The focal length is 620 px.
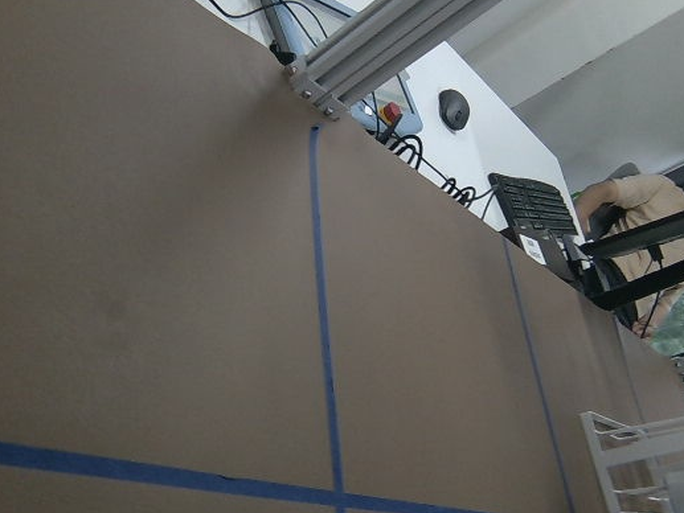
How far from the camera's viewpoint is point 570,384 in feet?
2.79

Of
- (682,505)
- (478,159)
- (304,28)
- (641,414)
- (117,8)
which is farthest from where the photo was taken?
(478,159)

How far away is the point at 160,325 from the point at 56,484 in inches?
4.27

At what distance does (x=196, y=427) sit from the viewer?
362 mm

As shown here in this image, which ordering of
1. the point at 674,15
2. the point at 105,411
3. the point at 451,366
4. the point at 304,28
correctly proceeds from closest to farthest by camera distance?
1. the point at 105,411
2. the point at 451,366
3. the point at 304,28
4. the point at 674,15

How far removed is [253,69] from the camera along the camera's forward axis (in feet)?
1.86

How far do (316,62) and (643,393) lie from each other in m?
0.89

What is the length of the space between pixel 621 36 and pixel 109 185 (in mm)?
2284

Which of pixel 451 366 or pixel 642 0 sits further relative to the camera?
pixel 642 0

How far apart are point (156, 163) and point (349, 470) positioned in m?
0.26

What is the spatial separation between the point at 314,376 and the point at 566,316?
63.2 cm

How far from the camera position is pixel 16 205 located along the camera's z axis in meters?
0.33

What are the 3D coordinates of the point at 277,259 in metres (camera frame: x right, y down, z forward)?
(-0.051, 0.003, 0.481)

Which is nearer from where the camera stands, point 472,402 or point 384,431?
point 384,431

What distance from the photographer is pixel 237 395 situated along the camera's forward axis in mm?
395

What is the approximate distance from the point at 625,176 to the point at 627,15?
61.2 centimetres

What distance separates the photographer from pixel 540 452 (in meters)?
0.69

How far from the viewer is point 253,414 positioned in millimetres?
398

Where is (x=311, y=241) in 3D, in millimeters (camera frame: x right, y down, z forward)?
(-26, -13, 526)

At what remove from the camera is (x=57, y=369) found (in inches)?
12.35

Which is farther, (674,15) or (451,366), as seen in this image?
(674,15)

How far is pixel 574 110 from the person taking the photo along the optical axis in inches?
97.62

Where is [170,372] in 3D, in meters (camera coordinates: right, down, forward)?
(-0.101, 0.068, 0.364)
